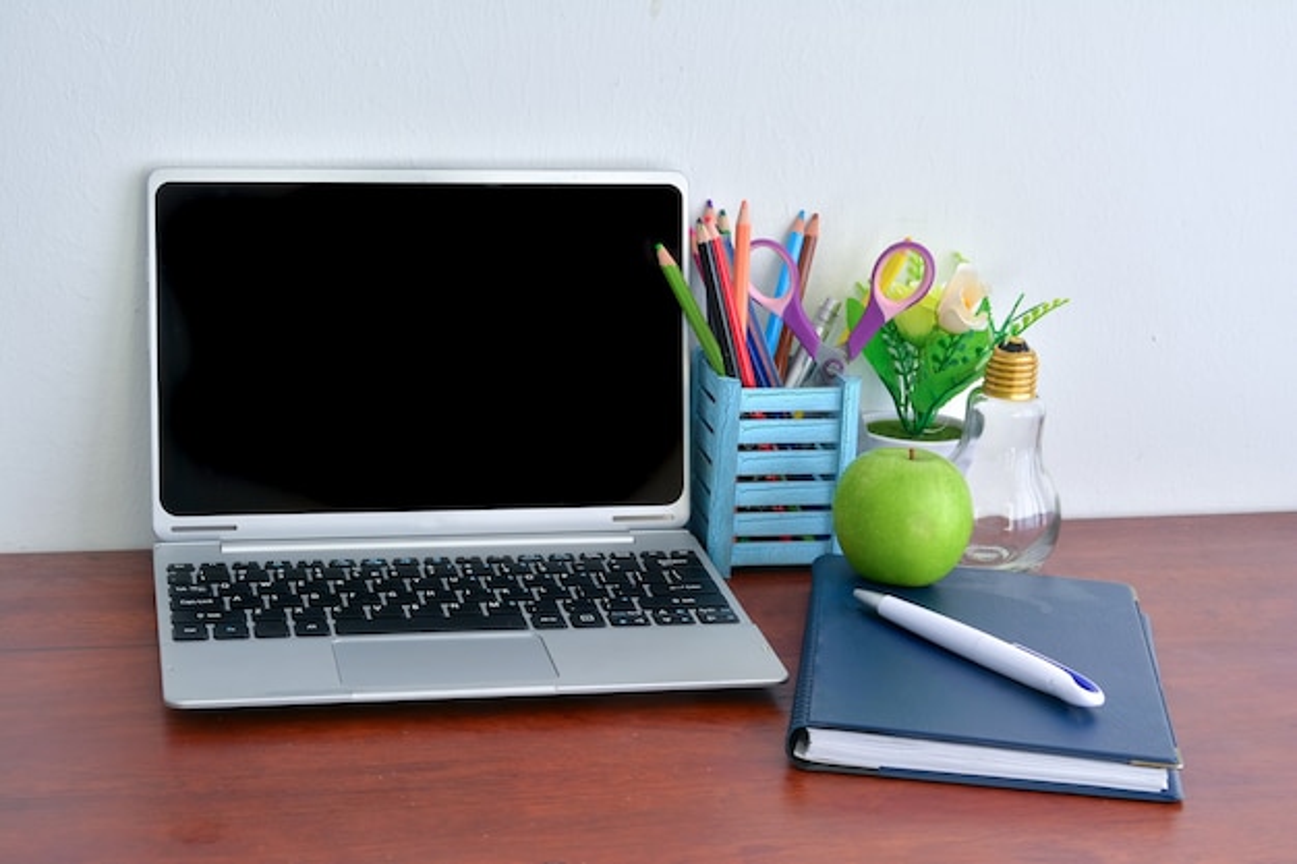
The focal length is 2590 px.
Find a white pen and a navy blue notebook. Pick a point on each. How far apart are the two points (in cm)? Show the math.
White pen: pixel (987, 649), depth ≈ 112.0 cm
Navy blue notebook: pixel (978, 705), depth ≈ 108.7 cm
Gap across the image ≈ 2.2 cm
Depth gap = 112.0 - 108.7 = 3.3 cm
Total distance = sqrt(gap across the image^2 + depth gap^2) = sqrt(2.2^2 + 3.3^2) = 4.0 cm
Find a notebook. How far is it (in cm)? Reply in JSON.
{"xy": [427, 442], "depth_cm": 124.9}
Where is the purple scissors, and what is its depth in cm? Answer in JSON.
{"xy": [867, 320], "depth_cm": 126.5}
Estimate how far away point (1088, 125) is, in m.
1.32
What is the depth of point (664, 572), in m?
1.22
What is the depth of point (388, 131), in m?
1.25
